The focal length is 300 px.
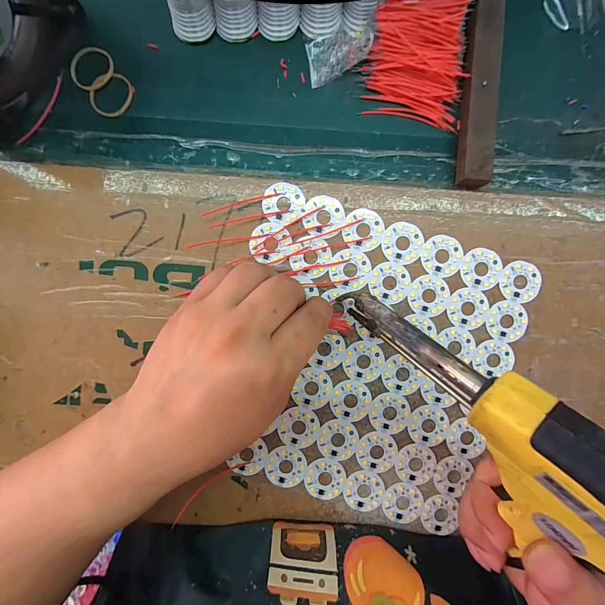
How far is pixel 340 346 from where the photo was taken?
8.89 inches

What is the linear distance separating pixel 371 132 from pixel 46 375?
0.985 ft

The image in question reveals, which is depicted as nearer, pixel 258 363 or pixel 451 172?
pixel 258 363

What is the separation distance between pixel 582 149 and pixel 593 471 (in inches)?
9.31

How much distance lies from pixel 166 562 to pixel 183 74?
35.4 centimetres

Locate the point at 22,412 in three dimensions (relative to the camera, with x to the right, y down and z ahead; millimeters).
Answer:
(-207, 81, 224)

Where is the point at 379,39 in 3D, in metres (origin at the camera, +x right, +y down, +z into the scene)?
(0.054, -0.184, 0.213)

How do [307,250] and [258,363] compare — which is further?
[307,250]

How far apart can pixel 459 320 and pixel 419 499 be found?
0.455 feet

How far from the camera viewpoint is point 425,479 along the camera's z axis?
0.228 meters

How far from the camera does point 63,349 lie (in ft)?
0.733

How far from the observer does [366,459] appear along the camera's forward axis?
0.746ft

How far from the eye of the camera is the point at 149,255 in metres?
0.223

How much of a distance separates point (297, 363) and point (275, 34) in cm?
23.8

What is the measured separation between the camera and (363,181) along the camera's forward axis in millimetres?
226

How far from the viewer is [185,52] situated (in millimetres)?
225

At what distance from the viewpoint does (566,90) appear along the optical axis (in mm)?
228

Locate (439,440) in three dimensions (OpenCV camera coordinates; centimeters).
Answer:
(10.3, 10.3, 22.8)

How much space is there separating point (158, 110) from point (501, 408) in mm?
287

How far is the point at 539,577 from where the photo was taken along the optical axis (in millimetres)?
134
